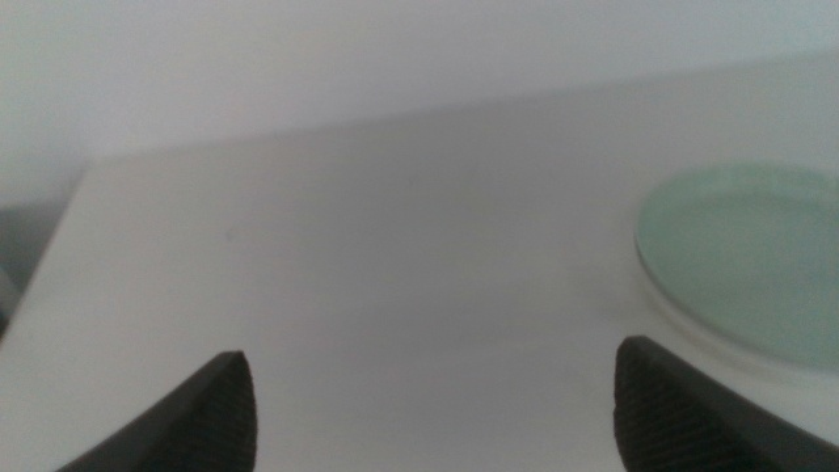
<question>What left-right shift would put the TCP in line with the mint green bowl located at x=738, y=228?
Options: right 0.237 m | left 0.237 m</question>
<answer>right 0.237 m</answer>
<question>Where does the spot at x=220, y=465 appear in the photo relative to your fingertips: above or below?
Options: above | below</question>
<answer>below</answer>
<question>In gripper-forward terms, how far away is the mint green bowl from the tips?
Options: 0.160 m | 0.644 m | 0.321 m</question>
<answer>0.321 m</answer>
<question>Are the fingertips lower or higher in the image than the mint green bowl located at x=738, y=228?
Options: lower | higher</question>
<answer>lower</answer>
